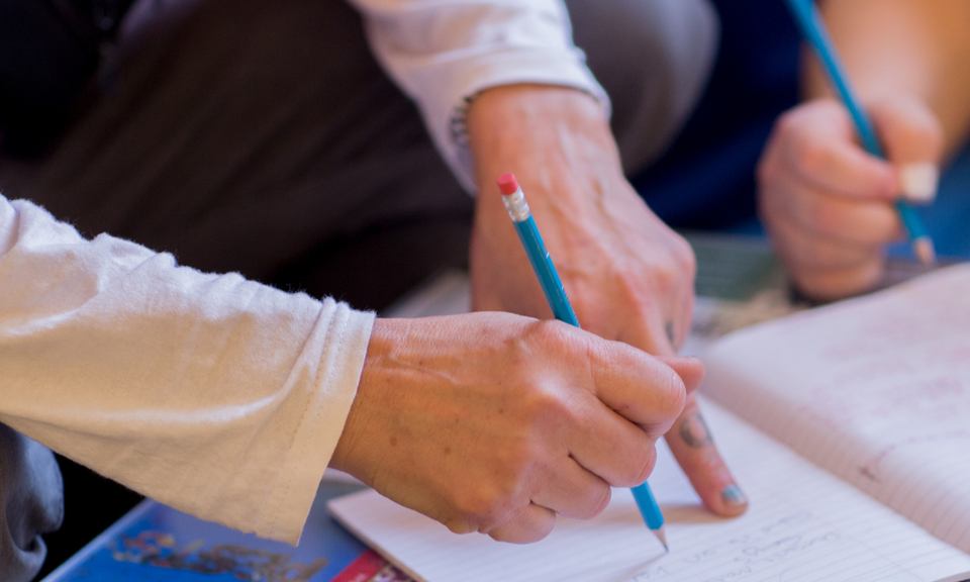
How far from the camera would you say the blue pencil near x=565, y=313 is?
449 mm
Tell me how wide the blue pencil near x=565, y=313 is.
7 mm
